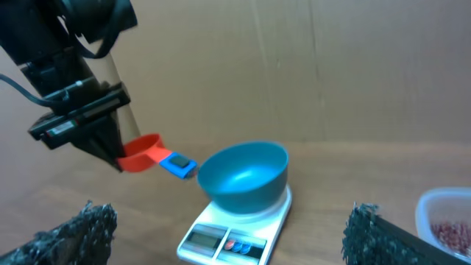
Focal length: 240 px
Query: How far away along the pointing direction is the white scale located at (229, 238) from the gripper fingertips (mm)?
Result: 204 millimetres
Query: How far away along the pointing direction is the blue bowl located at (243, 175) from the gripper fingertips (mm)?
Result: 342 millimetres
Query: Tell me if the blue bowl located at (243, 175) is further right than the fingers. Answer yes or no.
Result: Yes
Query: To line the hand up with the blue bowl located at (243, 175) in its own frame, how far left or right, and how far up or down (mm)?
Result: Right: 17 millimetres, down: 218 millimetres
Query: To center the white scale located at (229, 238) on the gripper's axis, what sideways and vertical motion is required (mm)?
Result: Left: 7 millimetres, down: 244 millimetres
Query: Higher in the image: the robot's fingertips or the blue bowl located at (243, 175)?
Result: The blue bowl located at (243, 175)
